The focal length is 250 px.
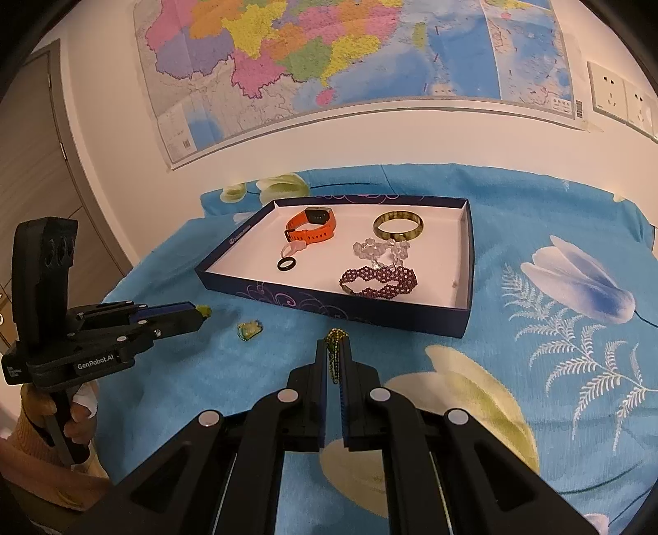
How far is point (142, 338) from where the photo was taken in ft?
0.429

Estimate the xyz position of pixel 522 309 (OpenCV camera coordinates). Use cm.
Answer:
(16.3, 2.1, 16.8)

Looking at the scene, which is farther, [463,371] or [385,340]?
[385,340]

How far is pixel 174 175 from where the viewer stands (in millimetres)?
577

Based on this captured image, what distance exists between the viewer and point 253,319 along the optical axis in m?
0.237

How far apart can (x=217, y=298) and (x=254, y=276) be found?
2.04 inches

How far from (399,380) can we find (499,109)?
0.385m

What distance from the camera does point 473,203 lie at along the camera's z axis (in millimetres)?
328

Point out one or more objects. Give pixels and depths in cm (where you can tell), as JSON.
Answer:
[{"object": "map", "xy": [329, 62]}, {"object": "green pendant", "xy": [250, 329], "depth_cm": 21.7}, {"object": "thin gold-green chain", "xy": [334, 358]}, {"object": "blue flowered cloth", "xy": [535, 329], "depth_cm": 15.0}]

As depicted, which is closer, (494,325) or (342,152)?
(494,325)

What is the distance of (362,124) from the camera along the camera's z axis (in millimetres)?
345

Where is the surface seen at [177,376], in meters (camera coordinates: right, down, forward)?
(-0.146, 0.088, 0.198)

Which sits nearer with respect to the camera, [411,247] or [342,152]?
[411,247]

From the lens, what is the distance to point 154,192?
2.177ft

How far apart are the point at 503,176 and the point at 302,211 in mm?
313

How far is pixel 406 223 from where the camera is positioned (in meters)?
0.302

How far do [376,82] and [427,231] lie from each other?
247 millimetres

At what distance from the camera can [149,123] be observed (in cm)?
47.0
